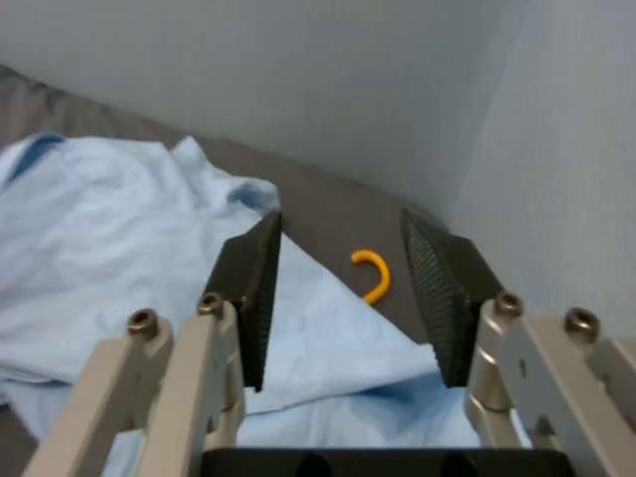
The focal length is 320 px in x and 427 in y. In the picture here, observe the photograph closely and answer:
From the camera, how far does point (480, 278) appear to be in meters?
0.096

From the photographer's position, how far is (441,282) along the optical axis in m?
0.102

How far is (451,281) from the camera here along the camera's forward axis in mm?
97
